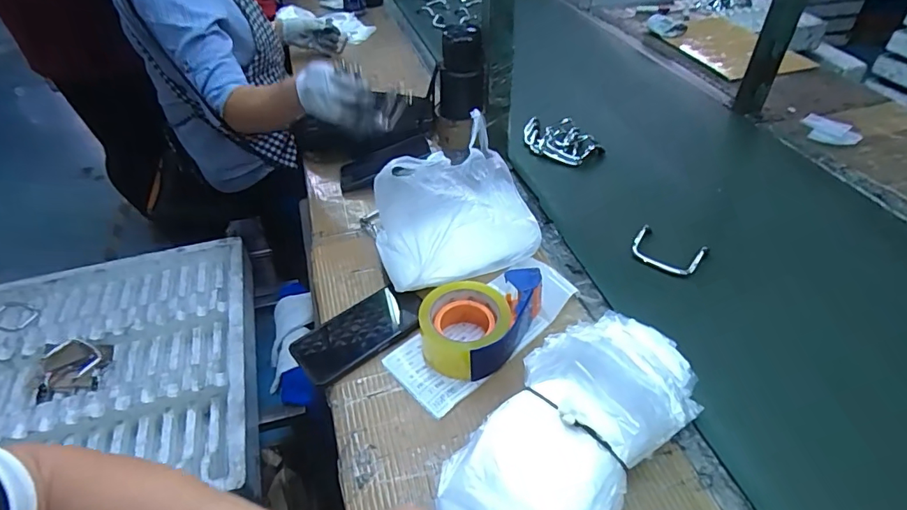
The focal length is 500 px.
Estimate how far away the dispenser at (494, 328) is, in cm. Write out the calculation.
Edge pixels: (418, 309), (540, 308)
Actual size ≈ 14.5 cm
Size in the image = √((540 - 418)² + (309 - 308)²) = 122 px
Depth = focal length · actual size / size in the image = 500 · 14.5 / 122 = 59.4 cm
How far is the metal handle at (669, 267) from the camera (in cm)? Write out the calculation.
Edge pixels: (632, 240), (700, 264)
Actual size ≈ 10.0 cm
Size in the image = √((700 - 632)² + (264 - 240)²) = 72 px
Depth = focal length · actual size / size in the image = 500 · 10.0 / 72 = 69.4 cm
